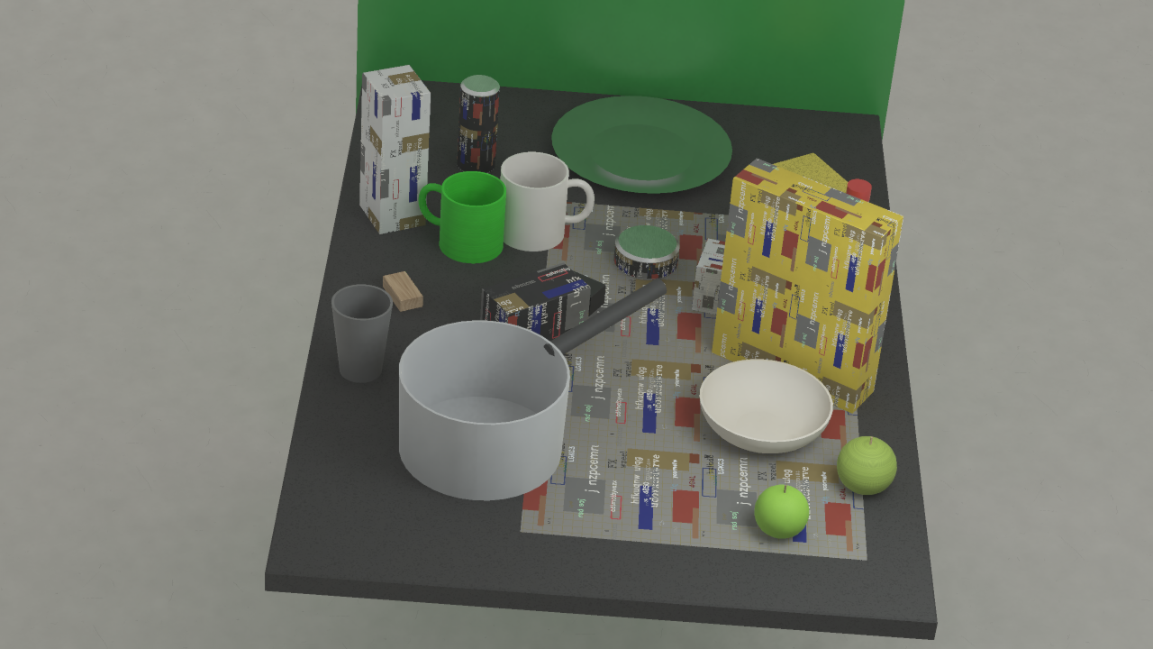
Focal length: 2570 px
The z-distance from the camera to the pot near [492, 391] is 3.1 m.
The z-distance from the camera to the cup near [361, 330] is 3.1 m.
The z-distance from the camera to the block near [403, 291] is 3.3 m.
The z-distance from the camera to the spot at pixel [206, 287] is 4.5 m.
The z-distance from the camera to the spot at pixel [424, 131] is 3.3 m.
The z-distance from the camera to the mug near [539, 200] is 3.4 m.
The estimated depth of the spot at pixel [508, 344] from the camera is 3.1 m.
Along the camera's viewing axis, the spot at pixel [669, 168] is 3.6 m out.
